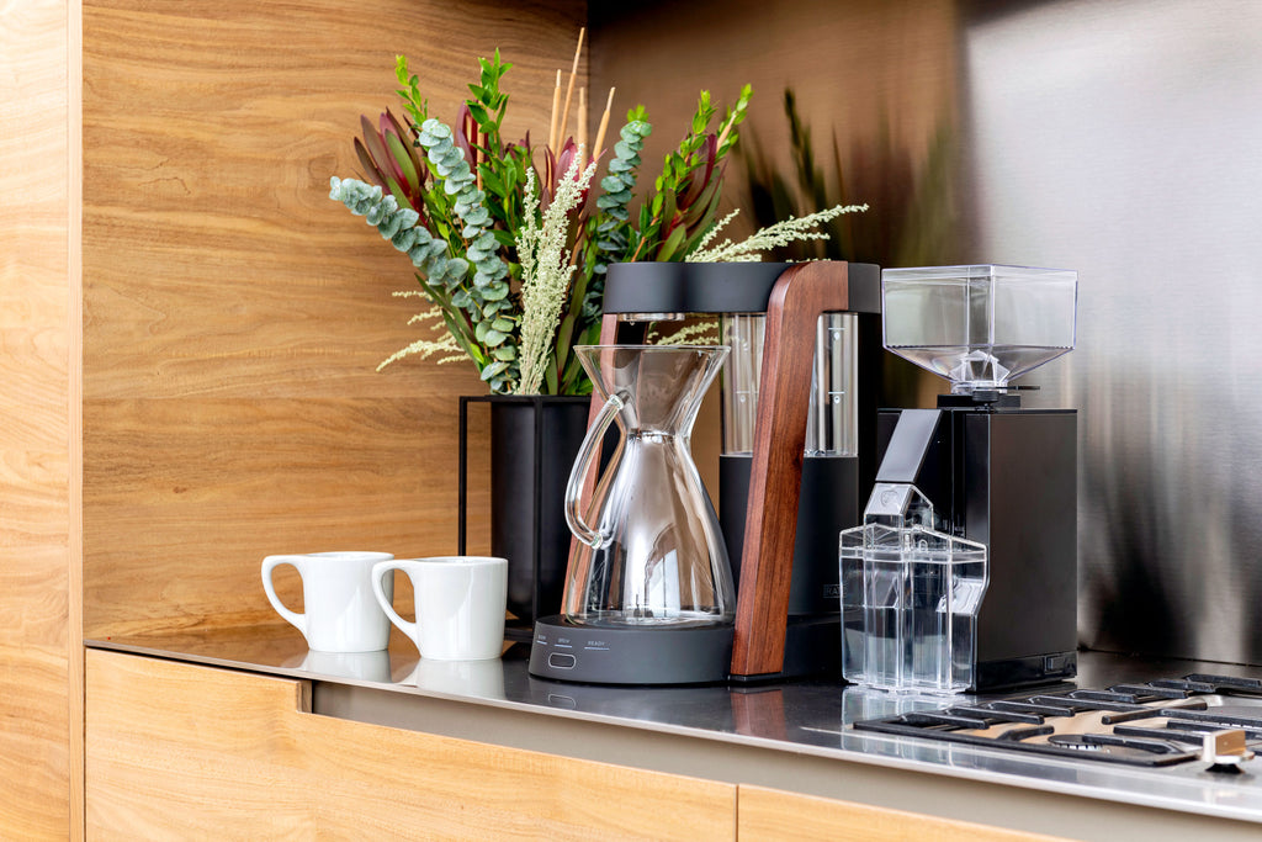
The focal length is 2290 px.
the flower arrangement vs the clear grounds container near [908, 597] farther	The flower arrangement
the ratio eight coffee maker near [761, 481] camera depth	1.9 metres
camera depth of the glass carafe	1.9 metres
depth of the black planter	2.2 metres
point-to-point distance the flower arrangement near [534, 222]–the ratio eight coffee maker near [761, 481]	0.4 metres
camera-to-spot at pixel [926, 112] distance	2.3 metres
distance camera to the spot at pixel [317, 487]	2.3 metres
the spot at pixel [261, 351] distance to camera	2.3 metres
